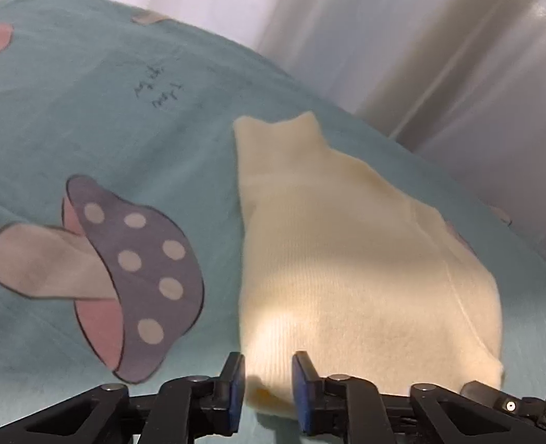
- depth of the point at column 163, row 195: 288 millimetres
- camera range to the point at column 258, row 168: 319 millimetres
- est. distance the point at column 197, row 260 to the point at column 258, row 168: 99 millimetres
